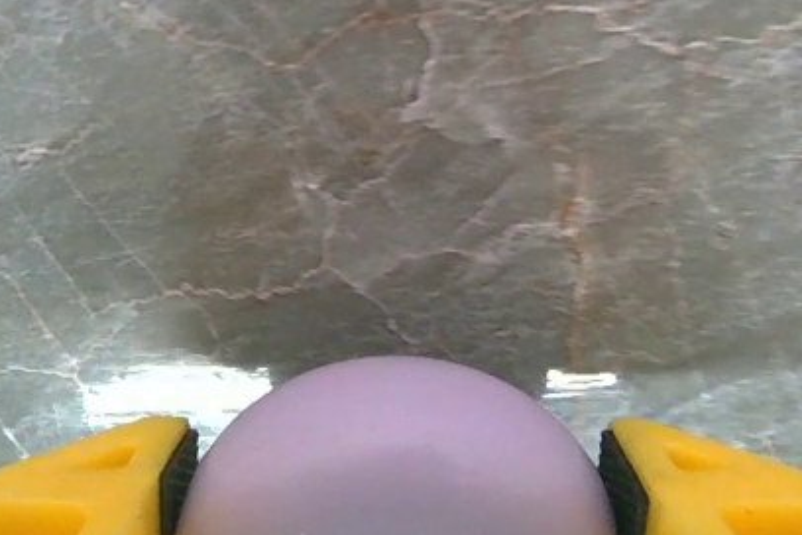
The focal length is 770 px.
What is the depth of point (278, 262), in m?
0.10
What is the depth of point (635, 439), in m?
0.08
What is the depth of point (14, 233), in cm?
10.3
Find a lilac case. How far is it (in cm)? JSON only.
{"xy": [396, 508], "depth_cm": 7.3}
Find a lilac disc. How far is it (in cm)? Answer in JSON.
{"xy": [396, 457], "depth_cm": 7.4}
